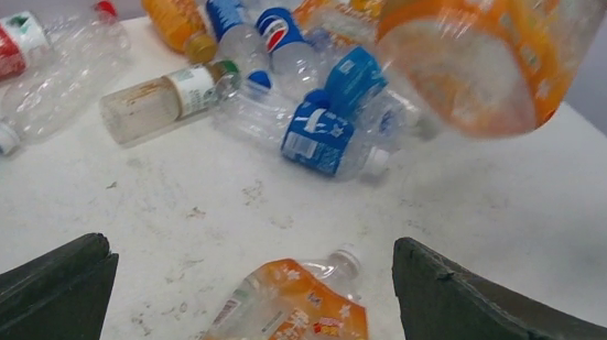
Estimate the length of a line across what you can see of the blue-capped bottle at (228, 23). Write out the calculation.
Real size ≈ 5.4 cm
Edges: (213, 29), (250, 16)
Size in the image = √((250 - 213)² + (29 - 16)²) = 39 px
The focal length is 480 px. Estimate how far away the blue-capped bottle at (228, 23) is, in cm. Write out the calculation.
Depth = focal length · real size / size in the image = 480 · 5.4 / 39 = 66.5 cm
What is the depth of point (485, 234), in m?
0.538
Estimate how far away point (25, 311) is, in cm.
9.6
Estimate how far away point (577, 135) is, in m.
0.666
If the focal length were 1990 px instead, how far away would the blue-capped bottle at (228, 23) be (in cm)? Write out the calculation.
Depth = focal length · real size / size in the image = 1990 · 5.4 / 39 = 275.5 cm
